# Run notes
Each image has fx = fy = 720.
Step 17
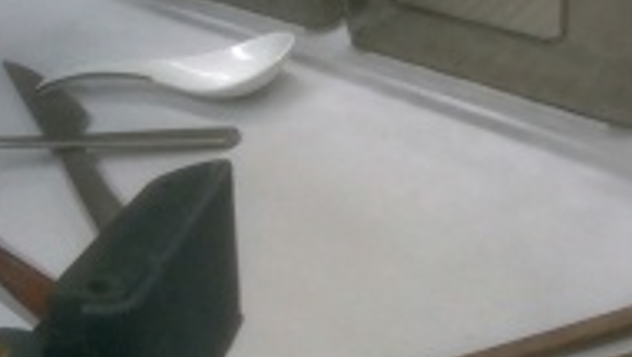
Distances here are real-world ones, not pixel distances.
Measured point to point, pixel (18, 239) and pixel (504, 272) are 185 millimeters apart.
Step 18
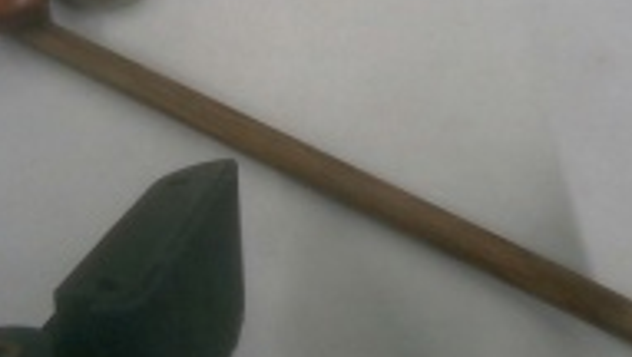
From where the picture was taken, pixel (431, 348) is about 121 millimeters away.
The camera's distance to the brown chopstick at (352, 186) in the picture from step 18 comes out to 123 millimeters.
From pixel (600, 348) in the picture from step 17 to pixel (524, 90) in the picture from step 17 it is 119 millimeters.
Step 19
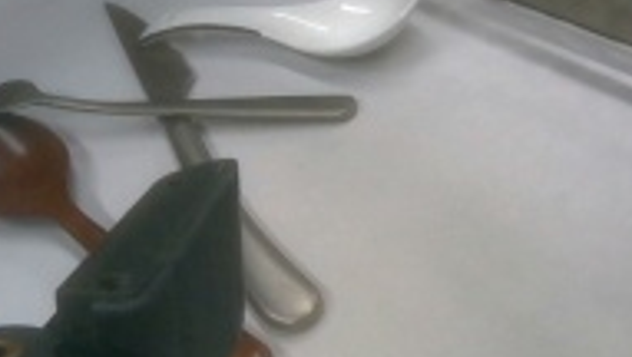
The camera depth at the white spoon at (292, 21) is 296 millimeters.
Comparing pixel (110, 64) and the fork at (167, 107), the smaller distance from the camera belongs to the fork at (167, 107).
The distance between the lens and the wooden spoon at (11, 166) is 284 millimeters.
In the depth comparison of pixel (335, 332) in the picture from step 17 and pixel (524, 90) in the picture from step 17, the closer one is pixel (335, 332) in the picture from step 17.
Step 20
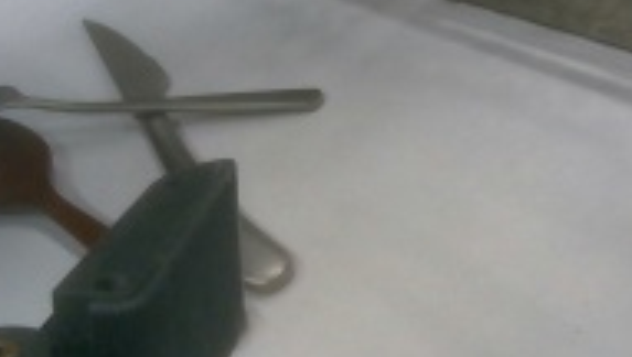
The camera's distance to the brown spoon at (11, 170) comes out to 295 millimeters.
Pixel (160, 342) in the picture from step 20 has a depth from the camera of 73 millimeters.
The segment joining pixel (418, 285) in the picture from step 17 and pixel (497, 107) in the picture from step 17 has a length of 97 millimeters.
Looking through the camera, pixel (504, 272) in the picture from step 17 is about 229 millimeters away.
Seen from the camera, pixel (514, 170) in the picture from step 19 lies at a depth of 229 millimeters.
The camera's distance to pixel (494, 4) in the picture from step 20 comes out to 291 millimeters.
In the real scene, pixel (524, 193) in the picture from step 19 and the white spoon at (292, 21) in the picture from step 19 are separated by 126 millimeters, point to point.
